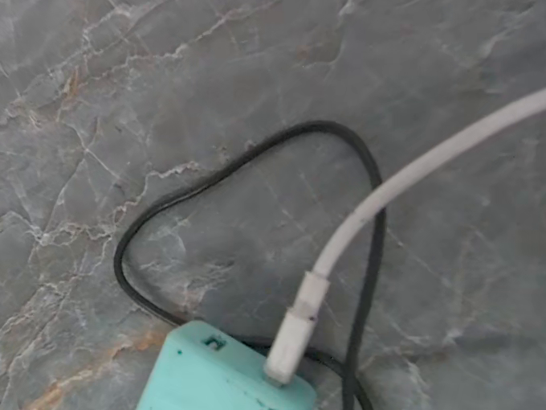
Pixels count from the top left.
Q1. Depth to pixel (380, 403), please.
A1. It's about 15.8 cm away.

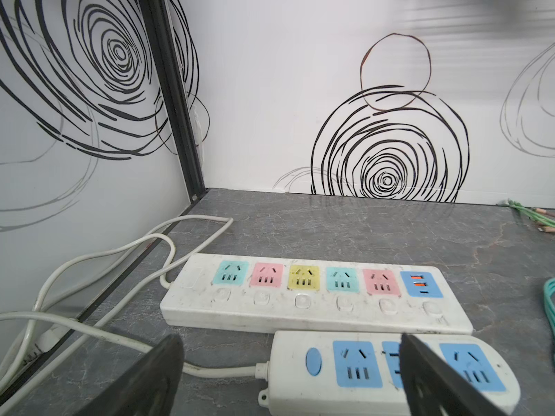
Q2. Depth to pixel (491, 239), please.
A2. It's about 34.1 cm away.

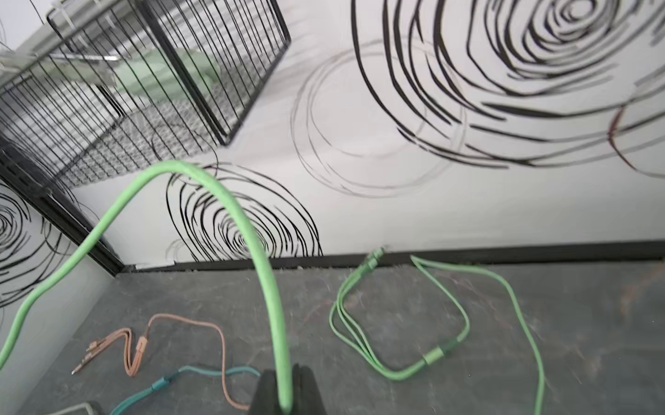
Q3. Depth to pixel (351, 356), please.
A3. It's about 38.6 cm away.

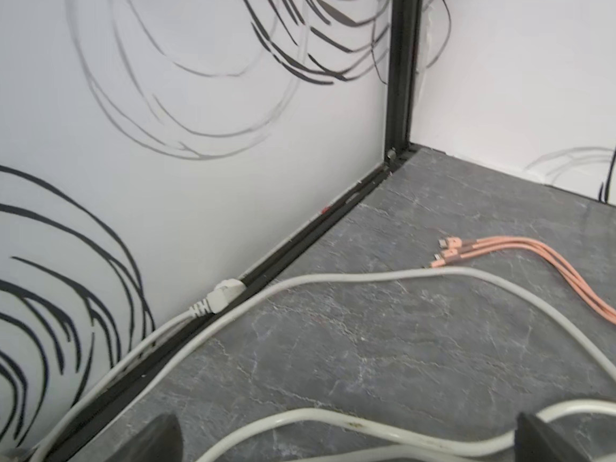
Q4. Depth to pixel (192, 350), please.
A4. It's about 27.9 cm away.

